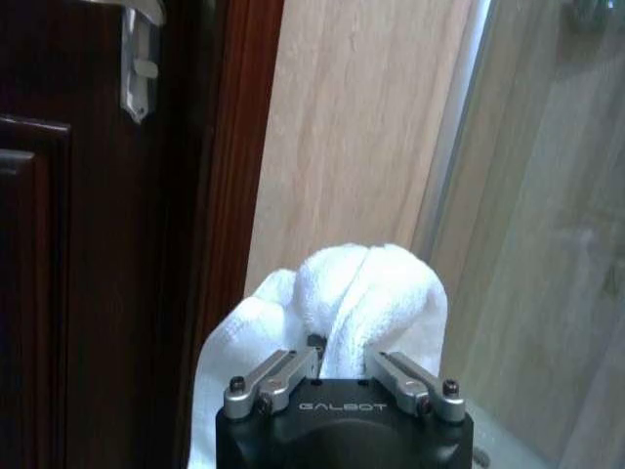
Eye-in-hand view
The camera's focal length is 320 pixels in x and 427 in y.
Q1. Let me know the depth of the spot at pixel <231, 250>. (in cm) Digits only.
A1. 44.0

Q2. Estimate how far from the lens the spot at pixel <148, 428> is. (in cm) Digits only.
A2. 52.5

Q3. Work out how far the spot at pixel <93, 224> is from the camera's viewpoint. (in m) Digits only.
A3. 0.420

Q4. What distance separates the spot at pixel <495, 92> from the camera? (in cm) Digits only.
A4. 69.5

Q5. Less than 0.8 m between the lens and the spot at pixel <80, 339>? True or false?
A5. true

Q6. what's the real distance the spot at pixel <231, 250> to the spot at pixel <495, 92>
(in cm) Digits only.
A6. 62.5

